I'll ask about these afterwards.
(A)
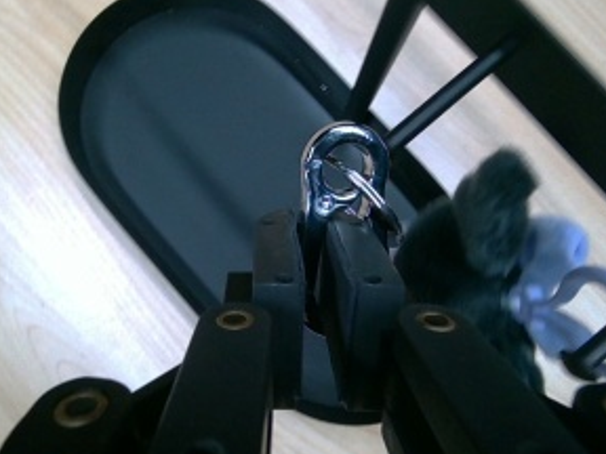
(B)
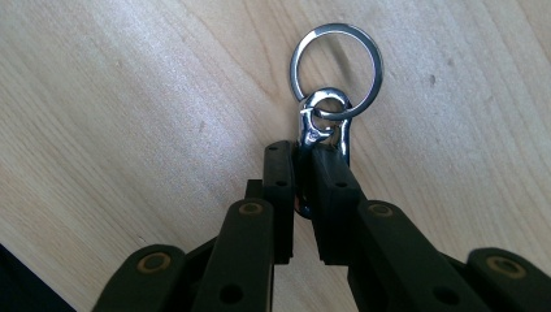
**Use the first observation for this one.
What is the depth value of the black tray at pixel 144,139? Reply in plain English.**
28.9 centimetres.

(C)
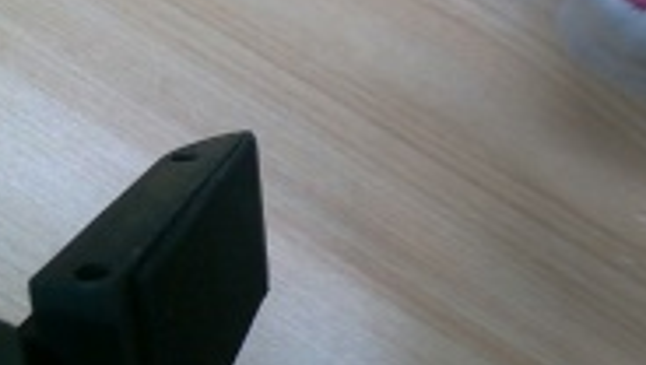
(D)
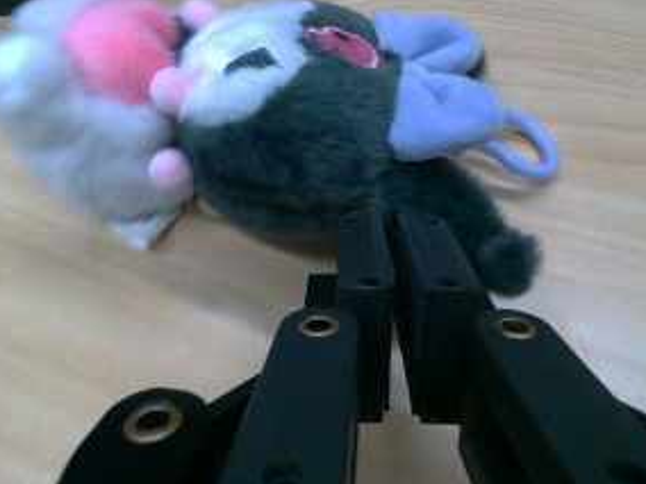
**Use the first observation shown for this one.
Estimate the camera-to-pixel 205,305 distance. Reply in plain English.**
It's 28.2 centimetres away.

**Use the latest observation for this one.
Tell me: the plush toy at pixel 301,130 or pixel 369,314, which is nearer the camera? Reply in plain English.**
It's pixel 369,314.

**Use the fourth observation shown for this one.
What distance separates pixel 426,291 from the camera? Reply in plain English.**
Looks like 7.3 centimetres.

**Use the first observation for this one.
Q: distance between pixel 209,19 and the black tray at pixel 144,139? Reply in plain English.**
My estimate is 8.9 centimetres.

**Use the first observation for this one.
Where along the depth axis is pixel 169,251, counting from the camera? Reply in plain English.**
About 28.4 centimetres.

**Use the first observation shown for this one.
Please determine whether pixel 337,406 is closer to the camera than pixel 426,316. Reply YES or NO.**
NO

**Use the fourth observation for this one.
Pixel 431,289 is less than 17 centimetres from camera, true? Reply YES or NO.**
YES

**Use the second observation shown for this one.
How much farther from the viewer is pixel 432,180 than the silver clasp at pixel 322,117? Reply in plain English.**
Close to 2.4 centimetres.

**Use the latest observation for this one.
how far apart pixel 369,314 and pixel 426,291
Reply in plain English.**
approx 0.9 centimetres

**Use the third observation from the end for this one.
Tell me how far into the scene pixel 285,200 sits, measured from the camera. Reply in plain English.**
The camera is 7.2 centimetres from pixel 285,200.

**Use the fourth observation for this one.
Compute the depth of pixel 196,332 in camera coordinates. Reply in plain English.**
Roughly 12.6 centimetres from the viewpoint.

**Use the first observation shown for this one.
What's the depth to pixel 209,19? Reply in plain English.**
Roughly 29.5 centimetres.

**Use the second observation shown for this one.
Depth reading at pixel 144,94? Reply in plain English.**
I'd estimate 10.0 centimetres.

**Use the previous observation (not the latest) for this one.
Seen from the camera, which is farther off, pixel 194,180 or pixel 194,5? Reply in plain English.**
It's pixel 194,5.

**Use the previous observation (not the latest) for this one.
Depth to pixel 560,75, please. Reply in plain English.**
14.0 centimetres, roughly.

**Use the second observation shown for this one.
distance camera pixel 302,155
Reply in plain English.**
The depth is 8.7 centimetres.

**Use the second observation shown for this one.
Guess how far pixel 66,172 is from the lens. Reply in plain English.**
Close to 11.0 centimetres.

